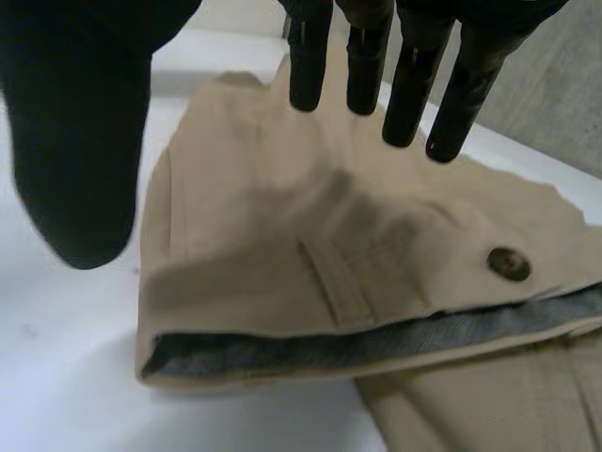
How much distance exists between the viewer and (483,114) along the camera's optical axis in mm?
667

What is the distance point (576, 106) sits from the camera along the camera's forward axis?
577 millimetres

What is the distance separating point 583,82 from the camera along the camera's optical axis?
563 mm

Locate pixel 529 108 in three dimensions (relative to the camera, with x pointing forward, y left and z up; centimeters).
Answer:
(61.8, -38.9, 19.2)

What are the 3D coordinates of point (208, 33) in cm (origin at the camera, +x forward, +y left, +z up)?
(74.1, 18.0, 38.1)

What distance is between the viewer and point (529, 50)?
59.8 centimetres

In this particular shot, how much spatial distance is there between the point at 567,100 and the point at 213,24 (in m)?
0.66

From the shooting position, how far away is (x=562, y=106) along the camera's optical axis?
23.13 inches

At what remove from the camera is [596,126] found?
566 millimetres

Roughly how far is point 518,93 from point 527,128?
0.06 m

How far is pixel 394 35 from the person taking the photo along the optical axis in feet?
2.43

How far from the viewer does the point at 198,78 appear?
580 mm

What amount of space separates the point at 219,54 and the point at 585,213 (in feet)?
2.07

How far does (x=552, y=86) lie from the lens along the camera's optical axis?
0.59 m

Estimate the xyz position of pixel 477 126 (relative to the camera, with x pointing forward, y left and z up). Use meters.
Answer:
(0.659, -0.321, 0.172)
